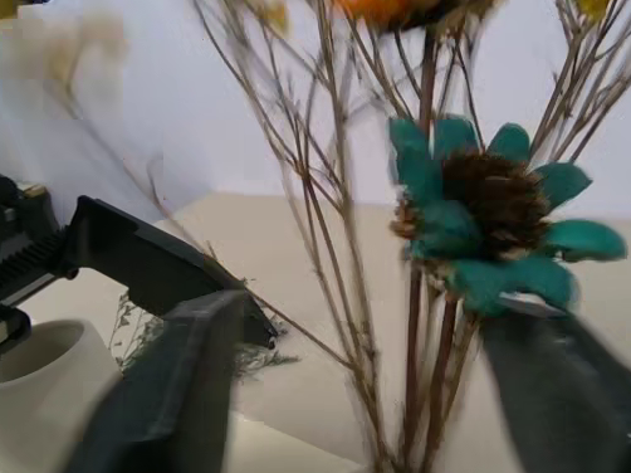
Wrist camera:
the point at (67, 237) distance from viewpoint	5.6 inches
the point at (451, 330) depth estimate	4.5 inches
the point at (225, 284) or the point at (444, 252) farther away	The point at (225, 284)
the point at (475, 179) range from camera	3.7 inches
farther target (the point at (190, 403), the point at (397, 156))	The point at (397, 156)
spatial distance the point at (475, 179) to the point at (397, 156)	0.6 inches
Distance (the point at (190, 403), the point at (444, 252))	2.0 inches
